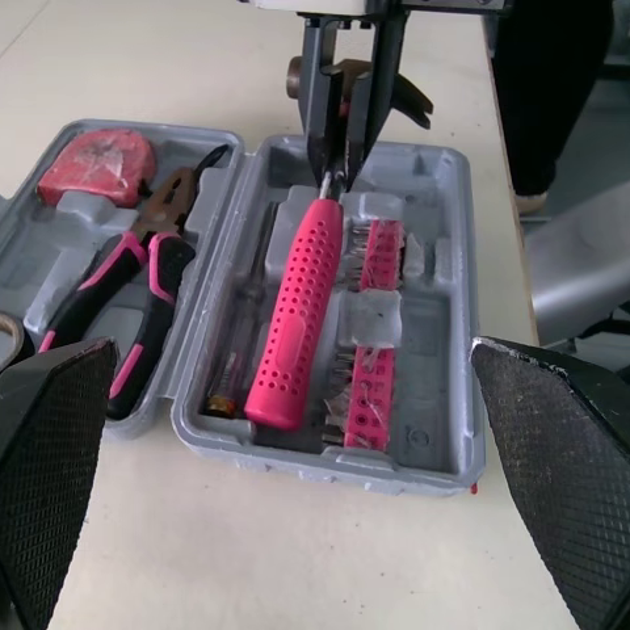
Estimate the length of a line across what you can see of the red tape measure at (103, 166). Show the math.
True span: about 6.0 cm
Edges: (52, 166), (155, 168)
Apparent span = sqrt((155 - 52)^2 + (168 - 166)^2) = 103 px
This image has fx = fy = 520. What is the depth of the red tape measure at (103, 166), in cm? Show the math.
Distance = focal length * true span / apparent span = 520 * 6.0 / 103 = 30.3 cm
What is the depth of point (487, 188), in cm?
30.5
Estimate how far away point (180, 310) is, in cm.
23.9
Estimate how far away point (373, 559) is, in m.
0.192
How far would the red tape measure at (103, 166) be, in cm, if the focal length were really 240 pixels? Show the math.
Distance = focal length * true span / apparent span = 240 * 6.0 / 103 = 14.0 cm
